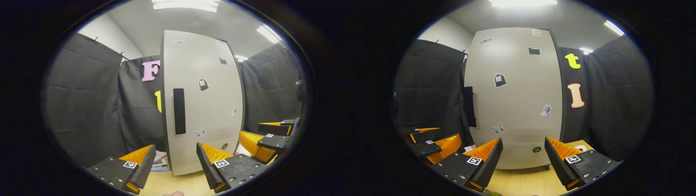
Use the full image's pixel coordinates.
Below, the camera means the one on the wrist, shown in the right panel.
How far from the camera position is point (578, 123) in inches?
30.21

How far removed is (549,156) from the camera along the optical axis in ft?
0.323

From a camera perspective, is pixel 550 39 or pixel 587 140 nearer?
pixel 550 39

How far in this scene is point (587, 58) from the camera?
0.788 meters

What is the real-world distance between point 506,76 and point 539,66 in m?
0.123

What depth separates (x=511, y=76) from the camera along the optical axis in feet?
0.890

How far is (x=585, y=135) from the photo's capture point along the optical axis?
2.430 ft

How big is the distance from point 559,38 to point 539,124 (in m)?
1.396

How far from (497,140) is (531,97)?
7.46 inches

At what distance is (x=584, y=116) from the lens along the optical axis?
30.29 inches

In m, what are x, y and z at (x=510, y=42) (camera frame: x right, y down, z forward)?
(-0.047, -0.252, 0.266)

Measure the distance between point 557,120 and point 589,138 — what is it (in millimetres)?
931

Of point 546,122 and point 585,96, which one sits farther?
point 585,96

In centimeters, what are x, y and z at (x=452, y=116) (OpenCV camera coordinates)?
(-68.9, 18.4, 63.2)

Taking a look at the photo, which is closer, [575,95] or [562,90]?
[562,90]

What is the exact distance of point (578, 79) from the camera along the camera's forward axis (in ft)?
2.732

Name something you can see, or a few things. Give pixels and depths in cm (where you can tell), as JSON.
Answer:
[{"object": "black handle", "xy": [469, 106]}, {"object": "cabinet door", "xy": [514, 103], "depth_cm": 27.5}]

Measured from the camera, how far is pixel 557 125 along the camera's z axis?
291mm
